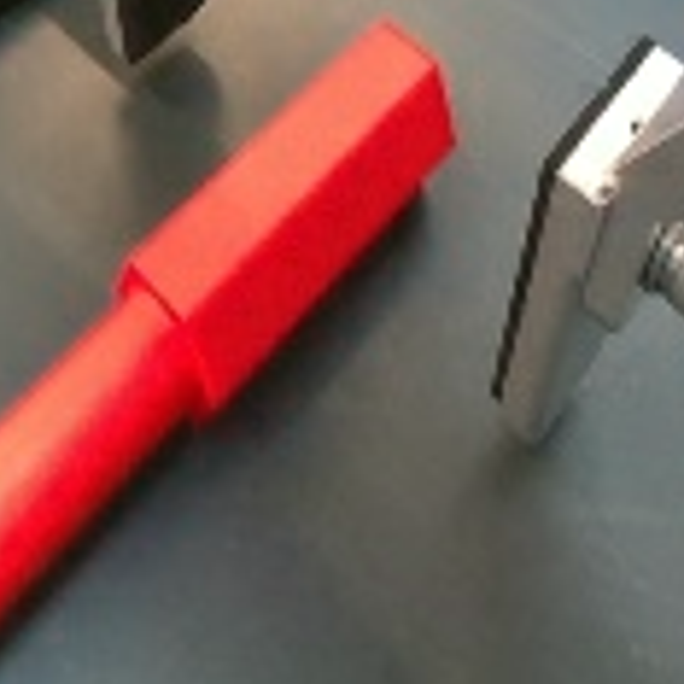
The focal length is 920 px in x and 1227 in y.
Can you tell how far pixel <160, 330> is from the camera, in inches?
5 in
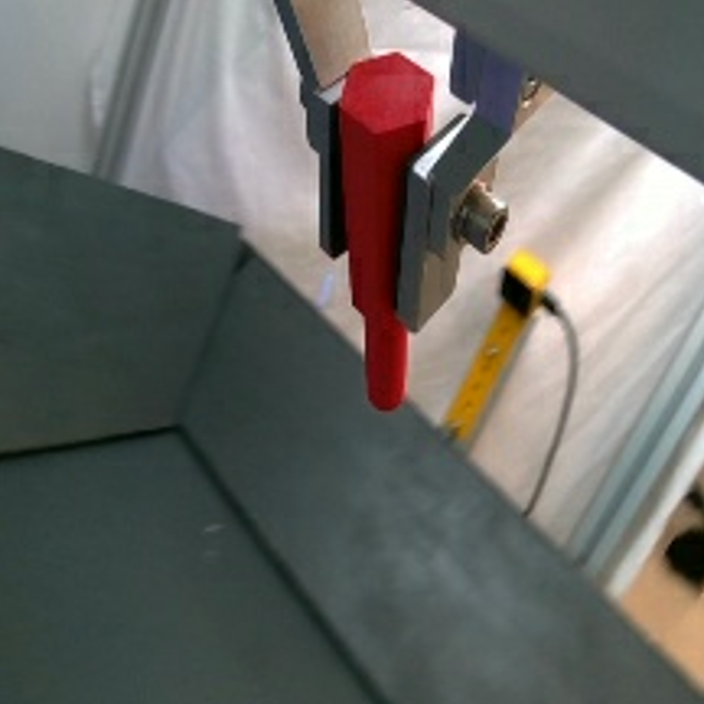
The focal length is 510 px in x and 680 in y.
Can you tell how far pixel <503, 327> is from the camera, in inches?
23 in
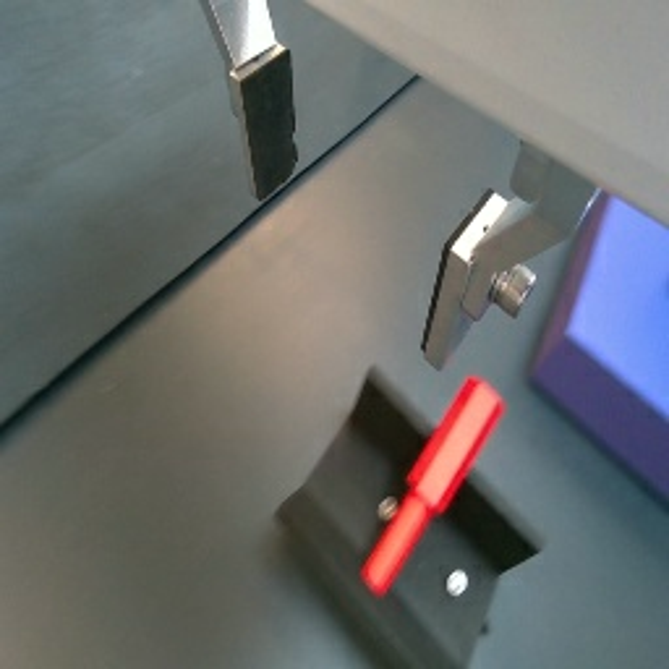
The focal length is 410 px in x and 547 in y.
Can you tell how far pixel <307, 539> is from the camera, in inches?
8 in
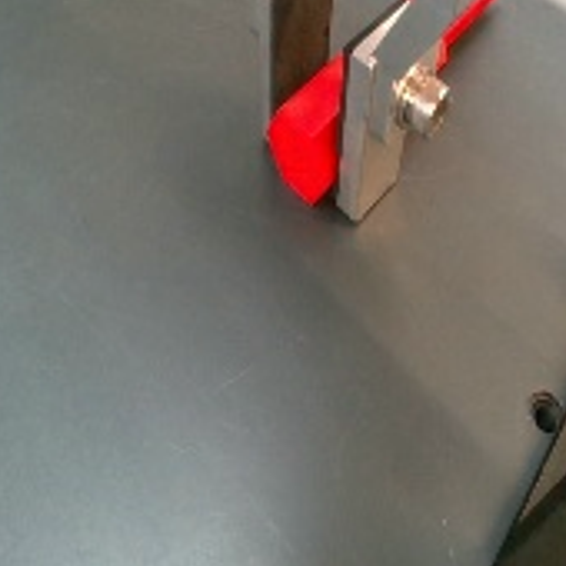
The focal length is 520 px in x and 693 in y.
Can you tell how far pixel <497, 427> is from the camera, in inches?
5 in
